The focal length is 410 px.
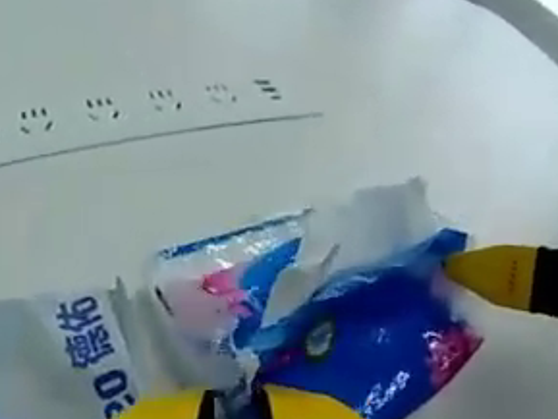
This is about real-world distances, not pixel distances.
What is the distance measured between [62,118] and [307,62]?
22.9 cm

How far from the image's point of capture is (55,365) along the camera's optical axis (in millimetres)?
117

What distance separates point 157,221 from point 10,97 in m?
0.134

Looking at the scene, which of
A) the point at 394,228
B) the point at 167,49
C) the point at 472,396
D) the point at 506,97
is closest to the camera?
the point at 394,228

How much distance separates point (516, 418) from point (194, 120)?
0.885 ft

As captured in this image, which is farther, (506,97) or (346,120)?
(506,97)

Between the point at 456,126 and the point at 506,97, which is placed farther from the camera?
the point at 506,97

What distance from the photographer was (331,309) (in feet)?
0.448

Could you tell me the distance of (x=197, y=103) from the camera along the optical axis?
264 mm

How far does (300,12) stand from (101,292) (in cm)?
42.4

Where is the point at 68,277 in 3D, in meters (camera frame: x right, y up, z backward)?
(-0.089, -0.029, -0.156)

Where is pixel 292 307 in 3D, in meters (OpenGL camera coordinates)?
(0.005, -0.031, -0.126)

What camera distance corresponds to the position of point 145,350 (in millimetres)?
127

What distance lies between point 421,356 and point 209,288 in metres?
0.088

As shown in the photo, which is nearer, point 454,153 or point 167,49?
point 167,49

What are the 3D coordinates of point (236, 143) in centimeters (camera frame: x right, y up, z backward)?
(-2.6, 4.0, -24.9)

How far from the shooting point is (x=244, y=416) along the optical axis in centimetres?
11.4

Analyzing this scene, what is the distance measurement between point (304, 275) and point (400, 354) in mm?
53

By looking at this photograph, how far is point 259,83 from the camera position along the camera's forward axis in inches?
12.00

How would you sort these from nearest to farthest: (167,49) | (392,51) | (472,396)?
(472,396), (167,49), (392,51)

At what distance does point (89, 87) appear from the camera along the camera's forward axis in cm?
24.0

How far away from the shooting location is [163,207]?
0.649ft

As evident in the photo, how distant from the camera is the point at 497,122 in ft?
1.486
